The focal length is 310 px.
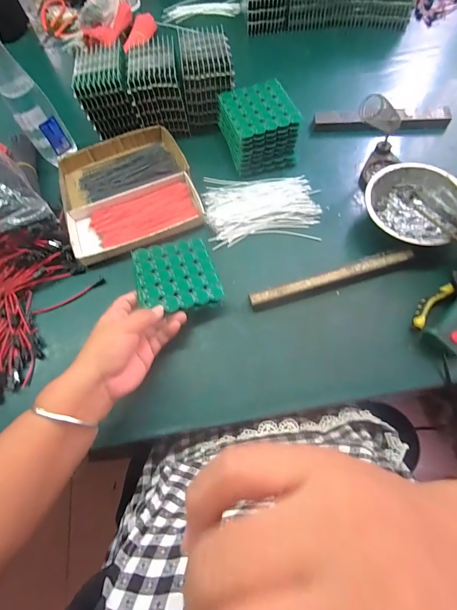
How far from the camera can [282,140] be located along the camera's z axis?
46.2 cm

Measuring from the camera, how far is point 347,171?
0.476m

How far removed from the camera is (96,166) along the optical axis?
1.668ft

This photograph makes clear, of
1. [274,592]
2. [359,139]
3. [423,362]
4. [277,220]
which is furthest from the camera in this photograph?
[359,139]

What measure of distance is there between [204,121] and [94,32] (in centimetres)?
30.3

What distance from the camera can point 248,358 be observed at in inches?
14.71

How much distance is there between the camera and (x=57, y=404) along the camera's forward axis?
0.276 meters

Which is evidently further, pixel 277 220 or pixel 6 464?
pixel 277 220

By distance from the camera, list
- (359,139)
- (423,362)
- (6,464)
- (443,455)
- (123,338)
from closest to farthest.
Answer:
(6,464)
(123,338)
(423,362)
(359,139)
(443,455)

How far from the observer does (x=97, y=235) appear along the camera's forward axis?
45.5 centimetres

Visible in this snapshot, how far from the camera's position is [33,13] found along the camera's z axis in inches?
29.13

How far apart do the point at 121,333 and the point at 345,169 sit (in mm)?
403

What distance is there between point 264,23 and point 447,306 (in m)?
0.638

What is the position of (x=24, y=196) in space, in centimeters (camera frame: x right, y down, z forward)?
(-27.3, -14.5, 42.0)

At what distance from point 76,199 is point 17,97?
147 mm

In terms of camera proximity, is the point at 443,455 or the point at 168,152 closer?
the point at 168,152

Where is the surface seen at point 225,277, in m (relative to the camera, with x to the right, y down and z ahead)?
(-0.004, -0.036, 0.416)

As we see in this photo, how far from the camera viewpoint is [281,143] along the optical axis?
46.4cm

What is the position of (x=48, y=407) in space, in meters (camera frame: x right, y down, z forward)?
(-0.160, 0.091, 0.278)

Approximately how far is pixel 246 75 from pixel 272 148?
231 mm

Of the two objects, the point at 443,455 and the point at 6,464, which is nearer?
the point at 6,464

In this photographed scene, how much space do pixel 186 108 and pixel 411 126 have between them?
0.361m

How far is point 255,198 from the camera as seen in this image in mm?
456
